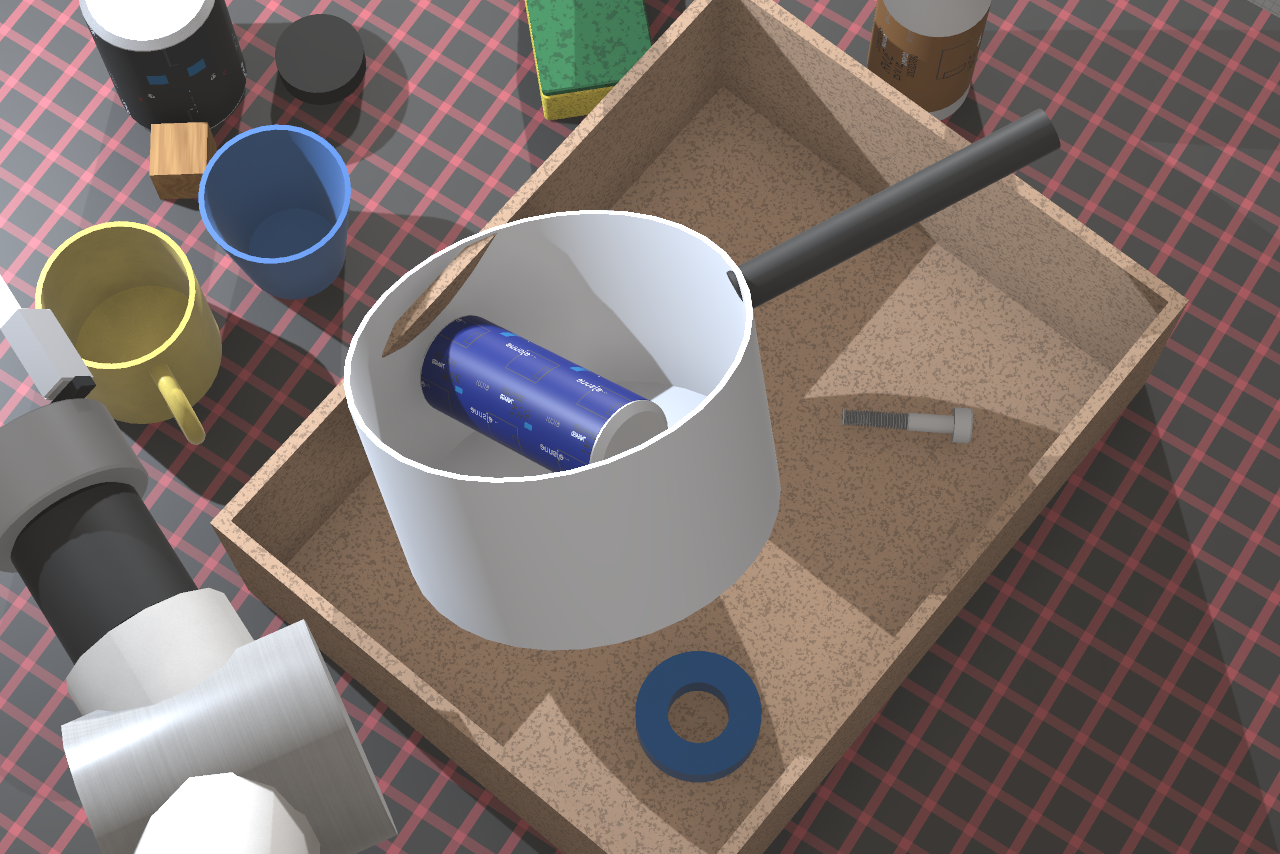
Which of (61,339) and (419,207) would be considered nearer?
(61,339)

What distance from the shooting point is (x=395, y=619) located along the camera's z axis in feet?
4.32

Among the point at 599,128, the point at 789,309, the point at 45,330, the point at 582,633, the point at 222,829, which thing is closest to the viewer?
the point at 222,829

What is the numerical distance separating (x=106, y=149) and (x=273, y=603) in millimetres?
299

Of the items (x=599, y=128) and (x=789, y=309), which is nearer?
(x=599, y=128)

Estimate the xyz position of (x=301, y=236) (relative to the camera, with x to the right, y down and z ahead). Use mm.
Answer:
(-190, -107, 1391)

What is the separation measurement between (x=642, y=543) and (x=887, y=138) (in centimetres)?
29.9

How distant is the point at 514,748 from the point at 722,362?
0.23 meters

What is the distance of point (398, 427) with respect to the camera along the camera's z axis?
4.146ft

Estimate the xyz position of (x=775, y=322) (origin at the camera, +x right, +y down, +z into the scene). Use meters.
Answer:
(0.075, -0.058, 1.373)

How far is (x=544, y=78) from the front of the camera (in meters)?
1.39

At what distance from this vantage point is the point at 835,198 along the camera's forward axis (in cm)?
139.8

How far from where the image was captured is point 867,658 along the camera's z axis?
130.9cm

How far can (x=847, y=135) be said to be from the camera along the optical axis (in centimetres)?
135.7

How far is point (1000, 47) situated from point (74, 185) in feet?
1.76

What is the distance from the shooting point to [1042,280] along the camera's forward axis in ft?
4.37

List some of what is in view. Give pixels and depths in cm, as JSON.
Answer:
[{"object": "bolt", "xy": [917, 422], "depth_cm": 133.8}, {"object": "cup", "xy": [279, 208], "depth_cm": 139.4}]

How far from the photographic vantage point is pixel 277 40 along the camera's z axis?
1437 mm
